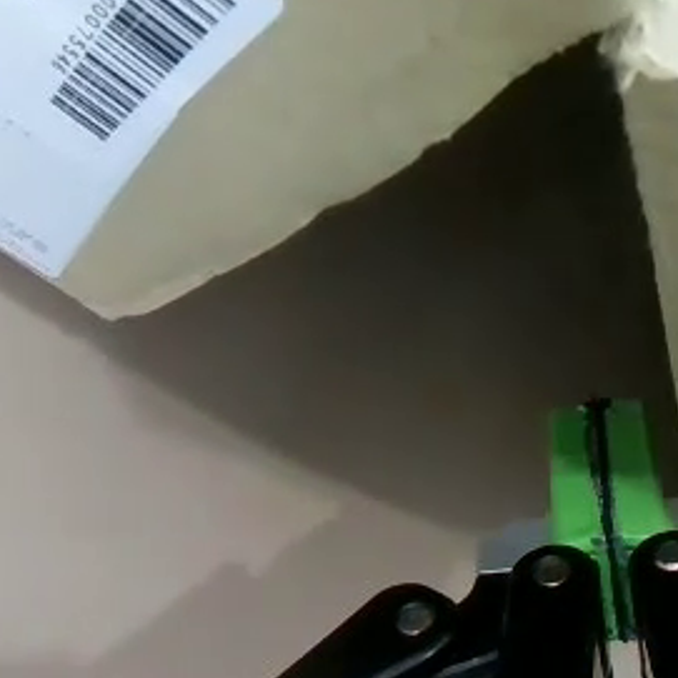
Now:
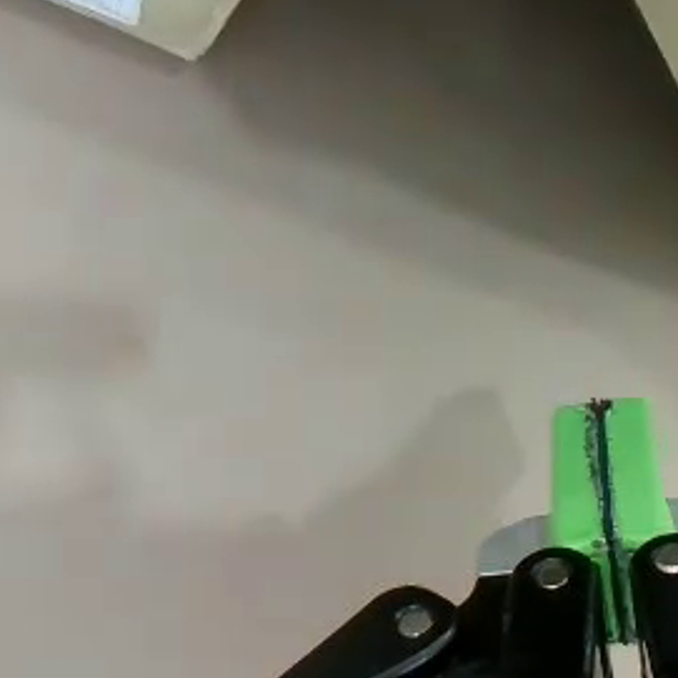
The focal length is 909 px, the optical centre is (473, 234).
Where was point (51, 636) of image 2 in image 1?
out of view
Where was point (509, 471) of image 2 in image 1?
hidden
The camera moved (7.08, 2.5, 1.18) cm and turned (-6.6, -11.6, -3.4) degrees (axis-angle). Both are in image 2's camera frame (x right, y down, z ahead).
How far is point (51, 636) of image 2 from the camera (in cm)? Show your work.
Match in image 1: out of view, so can't triangulate
Depth by eye ≈ 14.3 cm
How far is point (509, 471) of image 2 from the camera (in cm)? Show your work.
Match in image 1: hidden, so can't triangulate
Depth by eye ≈ 19.5 cm
